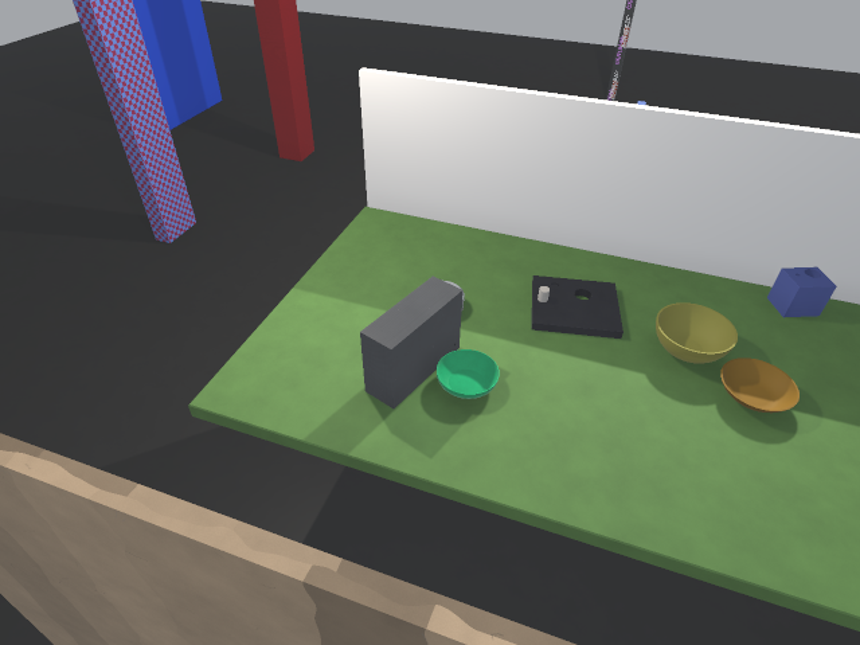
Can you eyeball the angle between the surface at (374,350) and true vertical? 0°
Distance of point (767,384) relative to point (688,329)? 0.159 meters
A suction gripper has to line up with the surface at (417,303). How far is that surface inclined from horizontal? 0°
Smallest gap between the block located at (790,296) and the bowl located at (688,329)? 0.168 meters
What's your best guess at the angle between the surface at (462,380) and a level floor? 0°
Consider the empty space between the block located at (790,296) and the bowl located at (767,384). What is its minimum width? 0.190 meters
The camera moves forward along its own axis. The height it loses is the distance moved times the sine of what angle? 41°
